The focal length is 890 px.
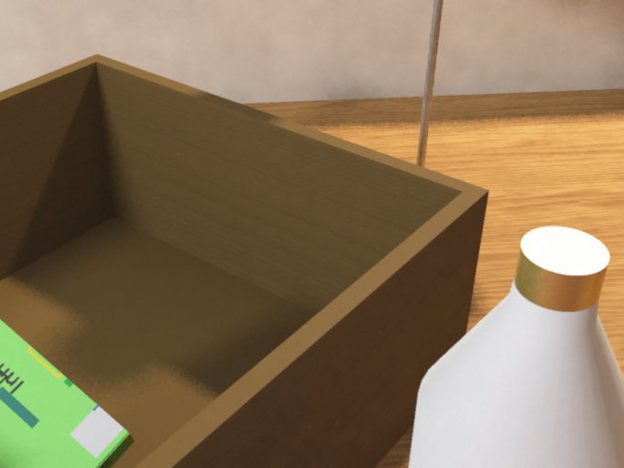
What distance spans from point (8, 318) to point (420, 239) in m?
0.383

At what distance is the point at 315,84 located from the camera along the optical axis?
3.734 ft

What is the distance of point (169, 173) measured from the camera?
2.668ft

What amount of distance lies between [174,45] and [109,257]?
35.2 centimetres

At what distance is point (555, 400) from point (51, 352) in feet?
1.653

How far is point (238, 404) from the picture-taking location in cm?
44.5

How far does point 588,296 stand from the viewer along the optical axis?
311mm

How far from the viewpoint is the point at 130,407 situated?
0.674 m

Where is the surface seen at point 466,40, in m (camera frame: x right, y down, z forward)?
(0.195, -0.245, 1.135)

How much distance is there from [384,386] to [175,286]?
27.4cm

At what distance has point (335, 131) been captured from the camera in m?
1.078

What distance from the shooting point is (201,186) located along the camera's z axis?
2.607 feet

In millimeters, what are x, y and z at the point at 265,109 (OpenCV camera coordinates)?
(-59, -158, 1125)

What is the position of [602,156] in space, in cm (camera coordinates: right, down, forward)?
(33.4, -8.9, 104.2)

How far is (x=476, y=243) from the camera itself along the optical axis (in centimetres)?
64.9

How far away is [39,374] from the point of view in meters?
0.528
